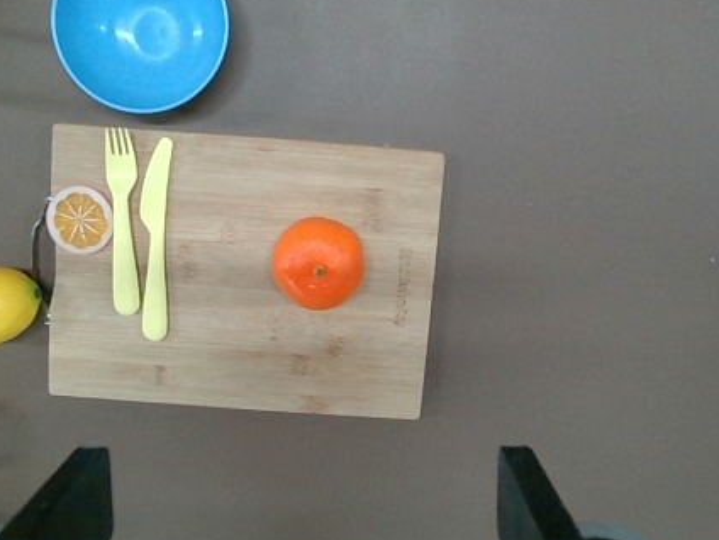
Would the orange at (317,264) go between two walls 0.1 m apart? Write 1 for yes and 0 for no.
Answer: 1
